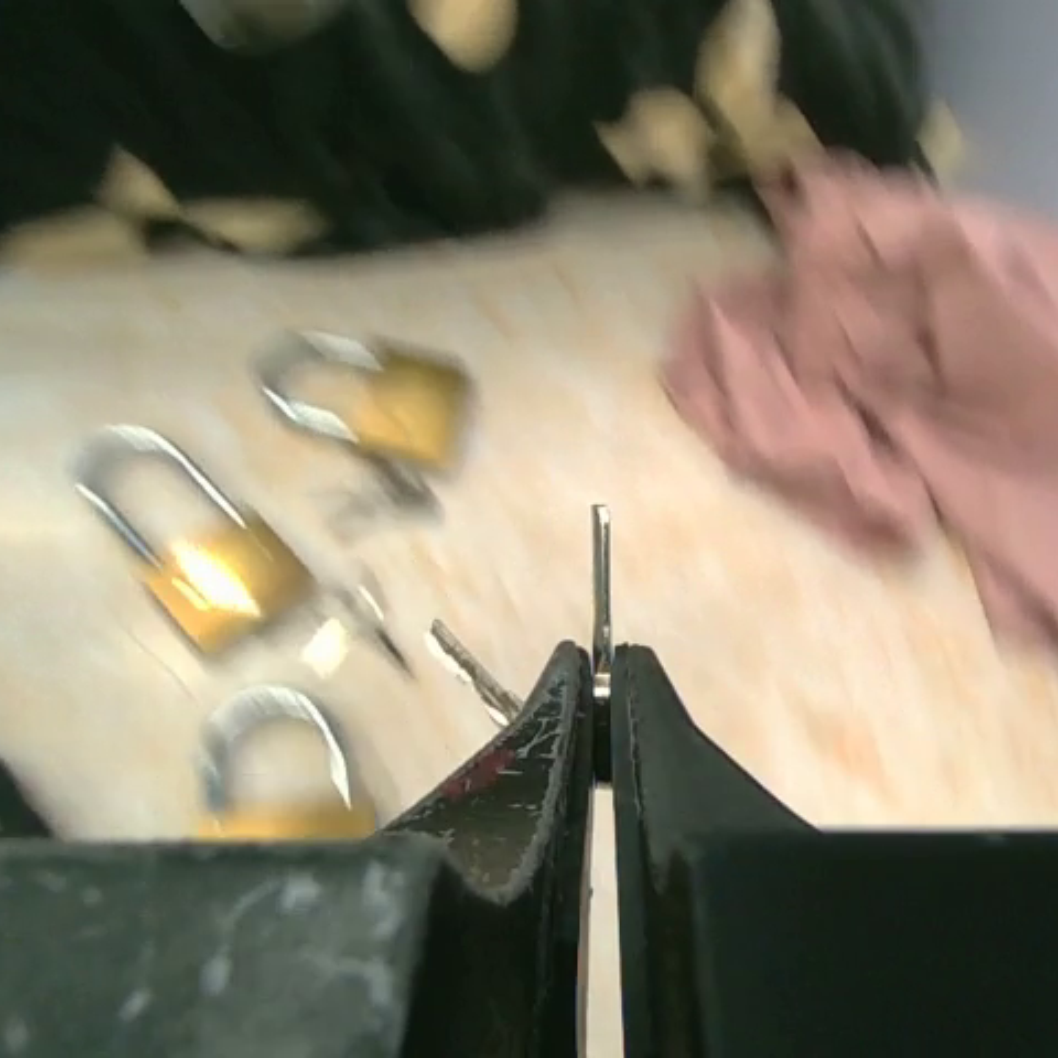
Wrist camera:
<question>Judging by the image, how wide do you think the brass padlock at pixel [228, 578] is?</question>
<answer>4.9 cm</answer>
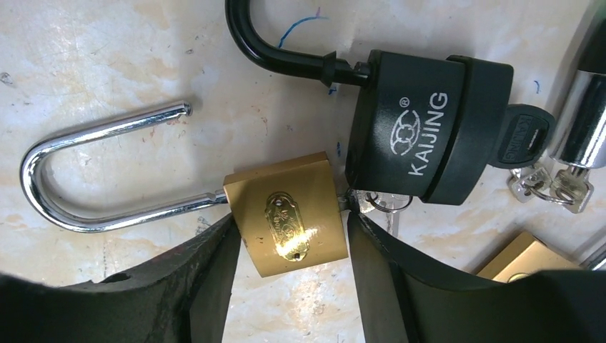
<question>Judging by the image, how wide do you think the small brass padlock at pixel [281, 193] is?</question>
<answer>4.4 cm</answer>
